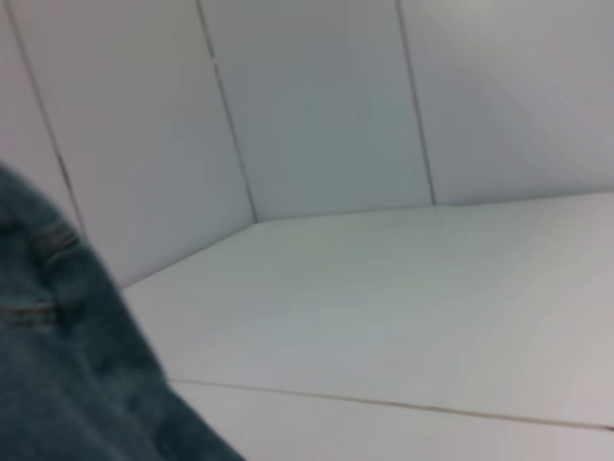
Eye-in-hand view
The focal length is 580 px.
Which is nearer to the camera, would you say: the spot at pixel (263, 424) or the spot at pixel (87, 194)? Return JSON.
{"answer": "spot at pixel (263, 424)"}
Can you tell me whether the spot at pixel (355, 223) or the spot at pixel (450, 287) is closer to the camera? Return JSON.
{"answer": "spot at pixel (450, 287)"}
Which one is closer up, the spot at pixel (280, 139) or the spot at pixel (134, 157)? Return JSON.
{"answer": "spot at pixel (134, 157)"}
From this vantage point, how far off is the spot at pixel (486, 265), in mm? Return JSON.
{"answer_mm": 667}
